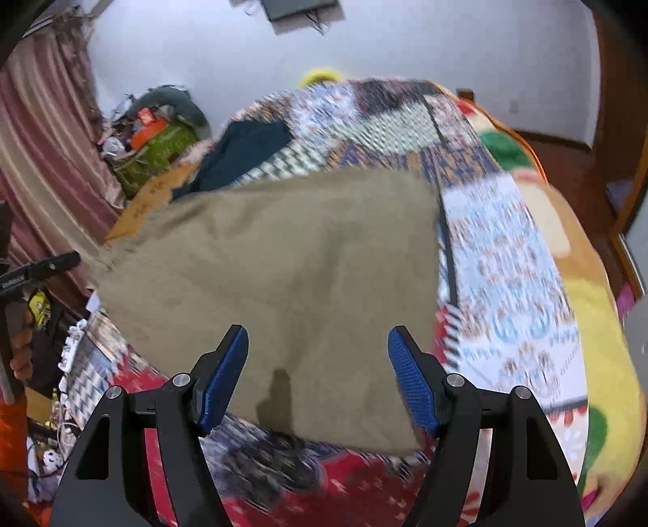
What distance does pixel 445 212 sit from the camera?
264 mm

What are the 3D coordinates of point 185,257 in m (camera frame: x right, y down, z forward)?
(-0.116, -0.010, 0.201)

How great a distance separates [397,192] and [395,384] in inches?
8.49

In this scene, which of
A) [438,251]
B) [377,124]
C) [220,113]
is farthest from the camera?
[220,113]

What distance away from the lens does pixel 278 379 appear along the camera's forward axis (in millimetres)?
147

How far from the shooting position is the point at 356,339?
170 mm

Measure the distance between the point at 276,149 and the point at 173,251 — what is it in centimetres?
41.1

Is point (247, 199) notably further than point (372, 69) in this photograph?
No

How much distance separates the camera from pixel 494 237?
7.86 inches

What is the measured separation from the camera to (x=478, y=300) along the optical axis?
0.174 meters

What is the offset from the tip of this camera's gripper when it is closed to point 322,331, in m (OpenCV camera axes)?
(0.003, 0.007, 0.041)

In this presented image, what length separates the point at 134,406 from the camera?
0.192ft

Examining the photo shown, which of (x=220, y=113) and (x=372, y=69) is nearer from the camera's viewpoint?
(x=372, y=69)

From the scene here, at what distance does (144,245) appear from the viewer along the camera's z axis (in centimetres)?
24.6

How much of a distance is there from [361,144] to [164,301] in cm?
41.7

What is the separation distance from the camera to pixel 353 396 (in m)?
0.144

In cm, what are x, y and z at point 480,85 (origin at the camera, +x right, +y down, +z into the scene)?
(102.7, -114.7, 99.3)

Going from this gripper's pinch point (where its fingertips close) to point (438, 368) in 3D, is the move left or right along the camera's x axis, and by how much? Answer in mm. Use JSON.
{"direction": "right", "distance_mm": 43}

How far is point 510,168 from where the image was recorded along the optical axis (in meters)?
0.269

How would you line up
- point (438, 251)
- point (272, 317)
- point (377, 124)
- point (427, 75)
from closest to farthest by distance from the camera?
point (272, 317) → point (438, 251) → point (377, 124) → point (427, 75)

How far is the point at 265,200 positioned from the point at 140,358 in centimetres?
21.4

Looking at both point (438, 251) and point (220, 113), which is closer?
point (438, 251)

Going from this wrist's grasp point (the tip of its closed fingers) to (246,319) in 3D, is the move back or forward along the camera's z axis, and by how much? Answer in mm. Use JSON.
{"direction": "forward", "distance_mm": 39}

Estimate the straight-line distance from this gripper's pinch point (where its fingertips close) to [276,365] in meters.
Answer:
0.044

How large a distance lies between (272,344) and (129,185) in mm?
2008

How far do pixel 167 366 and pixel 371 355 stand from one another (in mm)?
146

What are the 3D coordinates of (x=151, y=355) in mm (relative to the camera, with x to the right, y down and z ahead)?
(-125, 65, 151)
